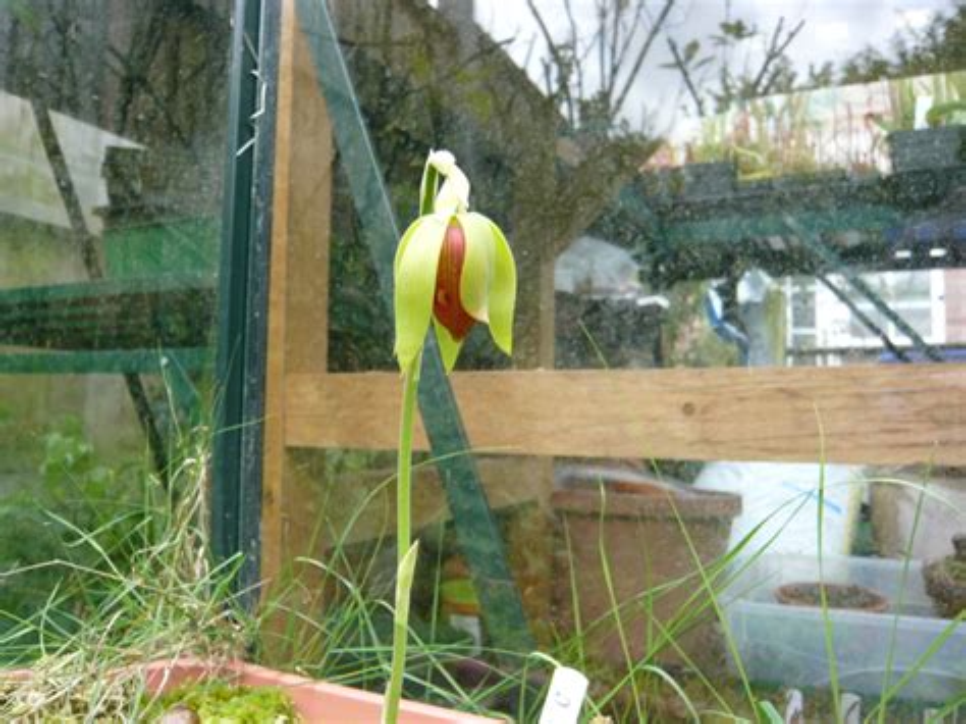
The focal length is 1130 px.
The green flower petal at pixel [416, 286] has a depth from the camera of 37.2 cm.
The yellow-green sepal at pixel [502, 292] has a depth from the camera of 39.2 cm.
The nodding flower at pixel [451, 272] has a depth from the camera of 37.7 cm.
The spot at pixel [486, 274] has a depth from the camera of 37.9 cm.
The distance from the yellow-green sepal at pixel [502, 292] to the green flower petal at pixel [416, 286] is 3.5 cm.
